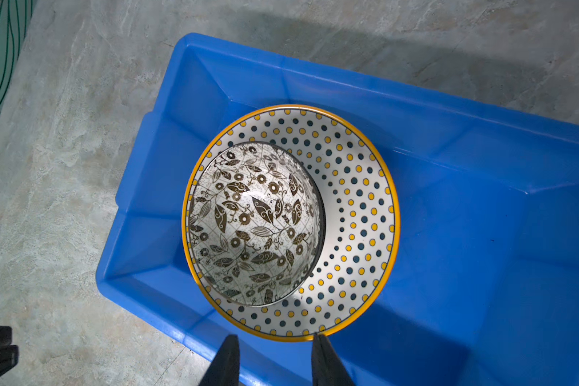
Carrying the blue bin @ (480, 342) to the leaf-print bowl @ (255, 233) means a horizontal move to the left in the frame.
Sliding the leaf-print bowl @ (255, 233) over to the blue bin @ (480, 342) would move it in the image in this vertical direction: down.
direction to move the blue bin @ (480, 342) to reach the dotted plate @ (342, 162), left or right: left
